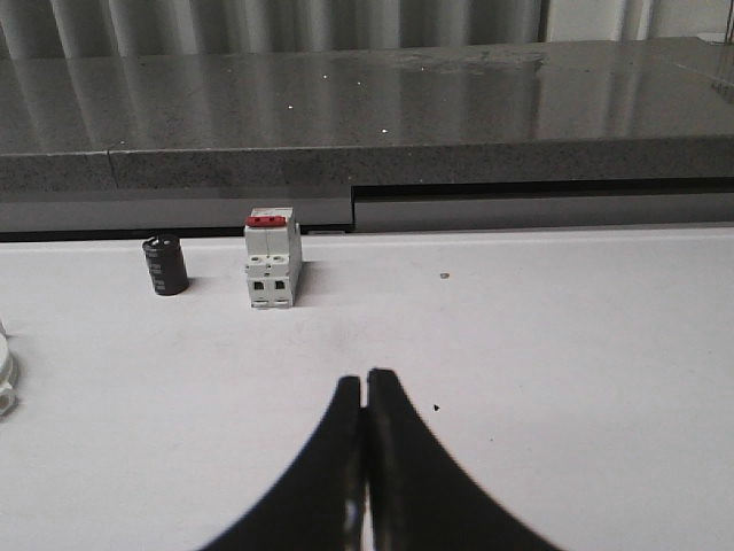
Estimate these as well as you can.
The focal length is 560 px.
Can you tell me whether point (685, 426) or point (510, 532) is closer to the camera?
Point (510, 532) is closer to the camera.
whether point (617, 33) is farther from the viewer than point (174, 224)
Yes.
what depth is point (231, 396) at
About 0.379 meters from the camera.
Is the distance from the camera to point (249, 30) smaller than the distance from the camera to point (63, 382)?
No.
